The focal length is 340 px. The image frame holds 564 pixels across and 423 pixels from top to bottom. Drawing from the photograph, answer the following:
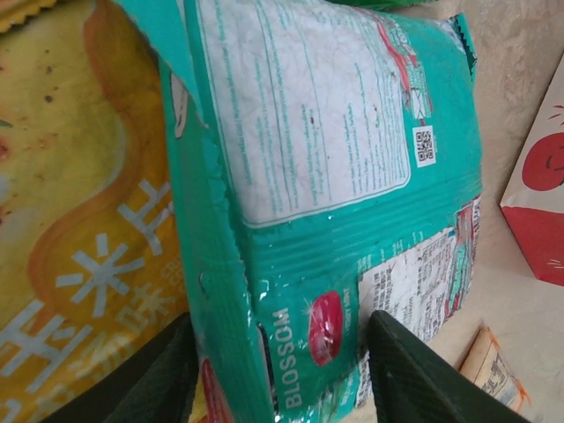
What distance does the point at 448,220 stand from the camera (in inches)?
4.64

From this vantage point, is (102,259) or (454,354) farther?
(454,354)

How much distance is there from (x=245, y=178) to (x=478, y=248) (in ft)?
0.627

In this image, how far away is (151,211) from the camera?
3.28 inches

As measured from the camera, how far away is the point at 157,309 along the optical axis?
0.088 m

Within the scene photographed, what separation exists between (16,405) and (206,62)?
79mm

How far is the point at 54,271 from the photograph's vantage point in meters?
0.070

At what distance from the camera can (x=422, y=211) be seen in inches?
4.16

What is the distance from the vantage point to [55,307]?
0.071 m

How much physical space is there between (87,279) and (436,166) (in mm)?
104

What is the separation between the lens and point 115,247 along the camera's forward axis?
0.256 feet

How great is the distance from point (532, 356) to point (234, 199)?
1.089 feet

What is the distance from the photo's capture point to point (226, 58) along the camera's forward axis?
67mm

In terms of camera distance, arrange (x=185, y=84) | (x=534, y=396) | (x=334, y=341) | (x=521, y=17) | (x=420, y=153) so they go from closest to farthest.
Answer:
(x=185, y=84), (x=334, y=341), (x=420, y=153), (x=521, y=17), (x=534, y=396)

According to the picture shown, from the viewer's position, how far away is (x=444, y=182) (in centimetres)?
11.6

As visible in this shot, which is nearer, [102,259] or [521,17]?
[102,259]

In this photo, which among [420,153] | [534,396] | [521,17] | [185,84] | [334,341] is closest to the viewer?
[185,84]

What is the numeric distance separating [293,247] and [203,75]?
0.128 ft

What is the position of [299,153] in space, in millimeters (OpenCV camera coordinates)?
(5, -12, 75)

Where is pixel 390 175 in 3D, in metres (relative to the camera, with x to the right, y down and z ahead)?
(0.031, -0.009, 0.094)

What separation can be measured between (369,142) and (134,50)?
6.0 cm

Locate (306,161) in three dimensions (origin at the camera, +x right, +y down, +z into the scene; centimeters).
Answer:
(0.6, -1.0, 7.6)

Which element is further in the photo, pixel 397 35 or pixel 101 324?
pixel 397 35
